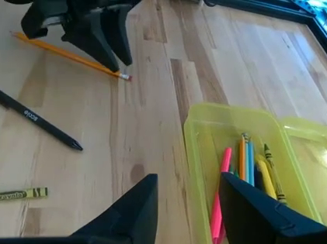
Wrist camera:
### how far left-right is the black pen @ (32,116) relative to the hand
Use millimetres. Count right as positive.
-167

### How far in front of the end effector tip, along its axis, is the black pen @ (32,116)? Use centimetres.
19.1

